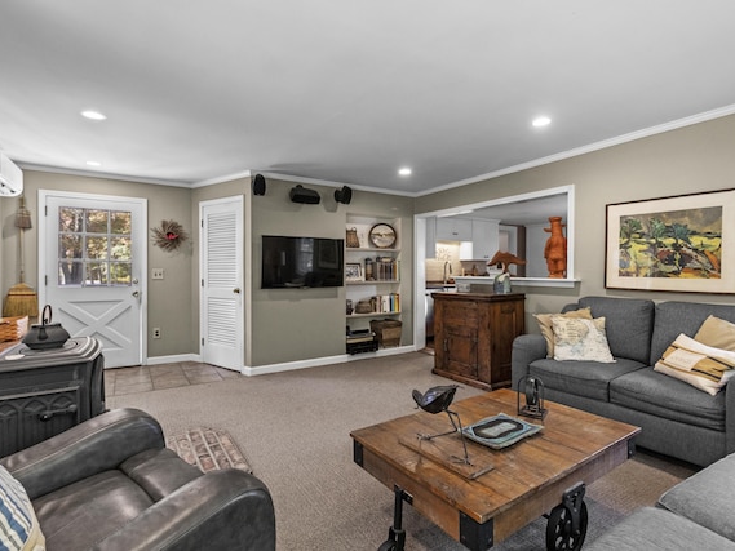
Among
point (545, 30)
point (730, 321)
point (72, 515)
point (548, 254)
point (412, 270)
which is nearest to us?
point (72, 515)

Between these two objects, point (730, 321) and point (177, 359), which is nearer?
point (730, 321)

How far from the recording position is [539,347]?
339cm

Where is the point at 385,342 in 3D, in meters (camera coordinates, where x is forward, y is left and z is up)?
(5.68, -0.25, -0.93)

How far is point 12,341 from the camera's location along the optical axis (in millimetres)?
3080

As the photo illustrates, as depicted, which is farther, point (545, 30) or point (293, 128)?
point (293, 128)

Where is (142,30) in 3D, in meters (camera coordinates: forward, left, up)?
(1.99, 1.08, 1.18)

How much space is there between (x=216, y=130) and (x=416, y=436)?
9.49ft

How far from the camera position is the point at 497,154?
13.1ft

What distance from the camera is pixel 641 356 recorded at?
312 centimetres

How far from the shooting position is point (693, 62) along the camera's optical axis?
226 cm

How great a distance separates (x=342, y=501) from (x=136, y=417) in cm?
113

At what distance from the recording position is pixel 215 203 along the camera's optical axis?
5.13 metres

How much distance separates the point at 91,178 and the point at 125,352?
212cm

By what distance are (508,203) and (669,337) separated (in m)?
2.22

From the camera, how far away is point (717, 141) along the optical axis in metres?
2.96

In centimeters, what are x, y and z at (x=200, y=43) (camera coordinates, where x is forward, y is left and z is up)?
(210, 84, 118)

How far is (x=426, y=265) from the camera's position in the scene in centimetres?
736

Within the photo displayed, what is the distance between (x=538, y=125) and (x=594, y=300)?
1582mm

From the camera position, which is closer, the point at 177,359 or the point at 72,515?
the point at 72,515

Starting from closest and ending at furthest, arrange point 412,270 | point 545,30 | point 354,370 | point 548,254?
point 545,30
point 548,254
point 354,370
point 412,270

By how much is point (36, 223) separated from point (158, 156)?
5.60 feet

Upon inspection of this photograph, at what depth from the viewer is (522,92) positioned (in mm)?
2632
